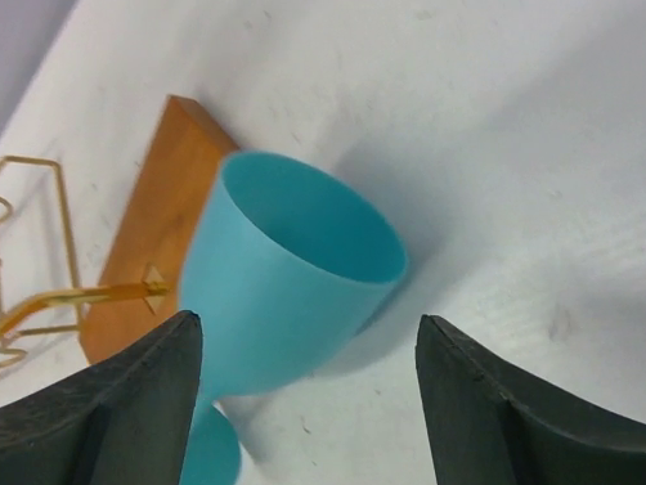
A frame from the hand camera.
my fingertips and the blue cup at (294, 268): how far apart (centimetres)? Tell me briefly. 4.5 centimeters in a straight line.
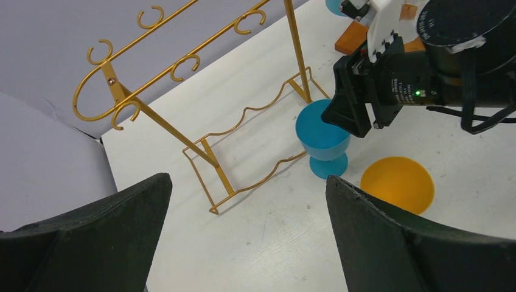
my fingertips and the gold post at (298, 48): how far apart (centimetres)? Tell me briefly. 31.4 centimeters in a straight line.
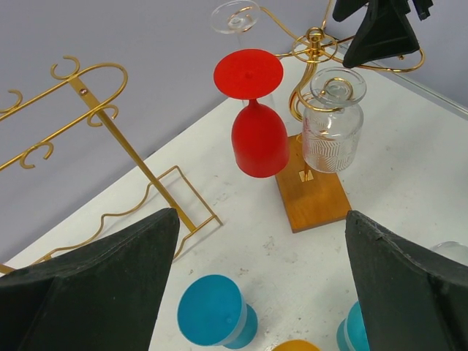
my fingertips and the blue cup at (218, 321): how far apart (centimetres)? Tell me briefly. 31.2 centimeters in a straight line.
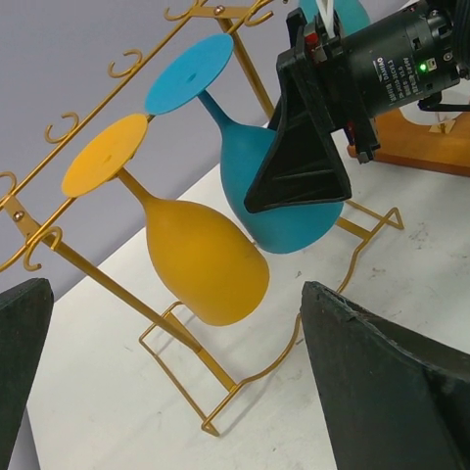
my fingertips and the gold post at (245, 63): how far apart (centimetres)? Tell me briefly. 29.1 centimeters in a straight line.
